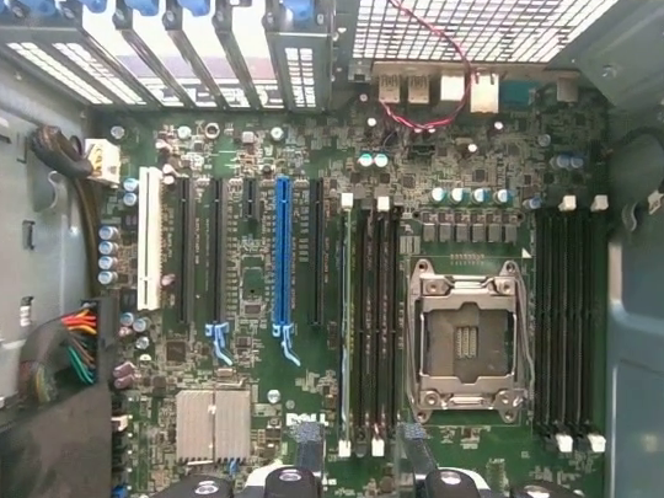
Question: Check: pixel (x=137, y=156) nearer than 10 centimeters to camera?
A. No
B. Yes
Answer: A

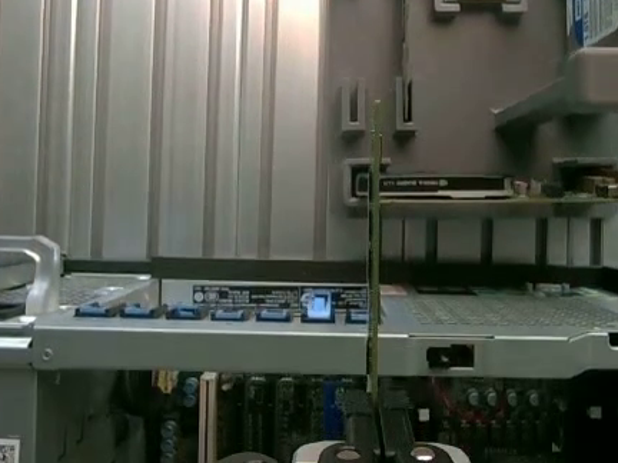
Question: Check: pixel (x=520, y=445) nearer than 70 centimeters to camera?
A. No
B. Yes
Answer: B

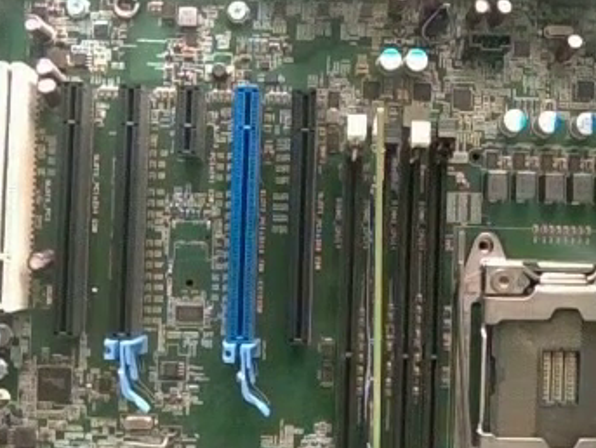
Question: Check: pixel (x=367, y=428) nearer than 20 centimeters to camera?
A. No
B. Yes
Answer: A

